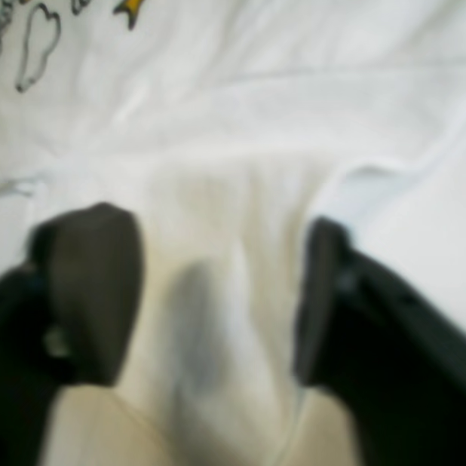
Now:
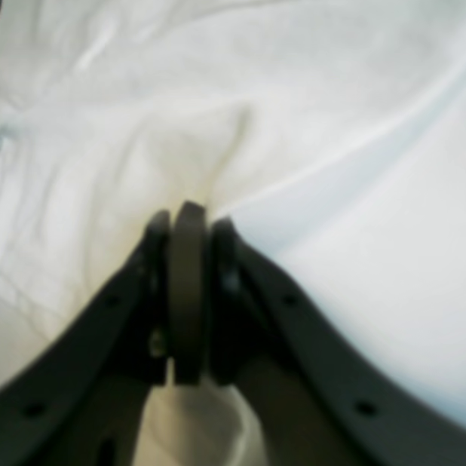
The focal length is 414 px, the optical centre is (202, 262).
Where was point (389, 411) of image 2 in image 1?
on the gripper
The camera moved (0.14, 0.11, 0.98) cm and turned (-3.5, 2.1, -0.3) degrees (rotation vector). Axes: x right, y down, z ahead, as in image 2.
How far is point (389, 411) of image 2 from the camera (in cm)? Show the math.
Match in image 1: it moves with the camera, so can't triangulate
Depth ~ 5.8 cm
